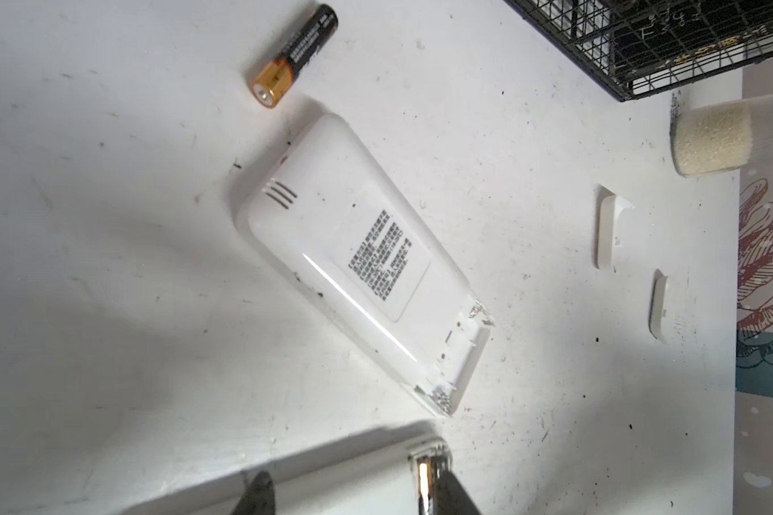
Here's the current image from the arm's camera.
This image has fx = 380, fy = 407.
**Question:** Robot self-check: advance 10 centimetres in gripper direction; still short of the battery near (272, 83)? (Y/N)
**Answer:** N

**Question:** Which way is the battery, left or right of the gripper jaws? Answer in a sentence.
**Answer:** The lateral correction needed for the battery is to the left.

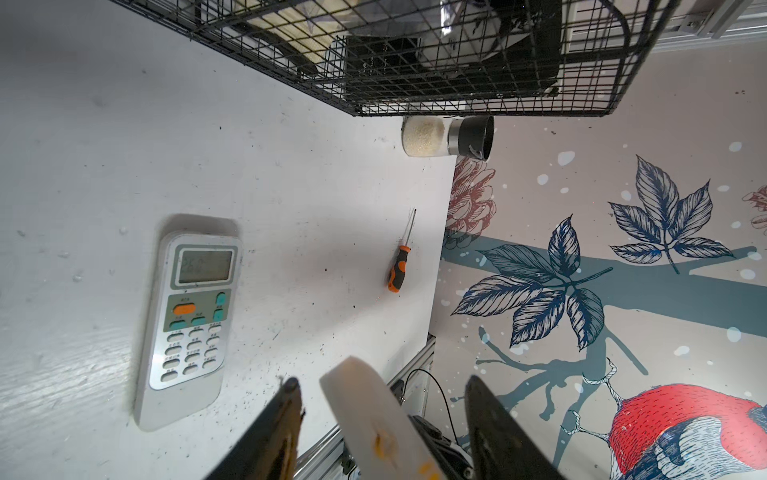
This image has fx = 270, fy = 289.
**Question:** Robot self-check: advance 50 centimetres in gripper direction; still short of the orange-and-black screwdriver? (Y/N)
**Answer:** N

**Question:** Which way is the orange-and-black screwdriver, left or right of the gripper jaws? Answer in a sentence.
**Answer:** The lateral correction needed for the orange-and-black screwdriver is to the right.

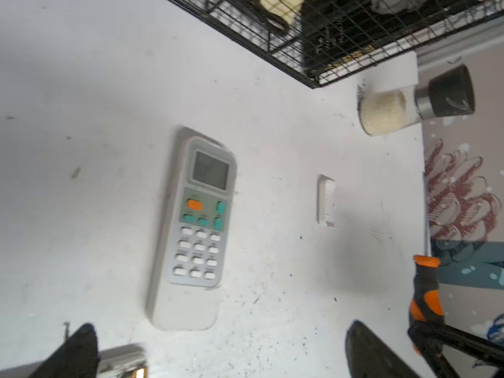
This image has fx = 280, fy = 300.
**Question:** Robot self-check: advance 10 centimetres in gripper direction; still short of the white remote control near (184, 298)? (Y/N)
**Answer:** N

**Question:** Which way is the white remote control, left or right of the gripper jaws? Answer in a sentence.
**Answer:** The lateral correction needed for the white remote control is to the left.

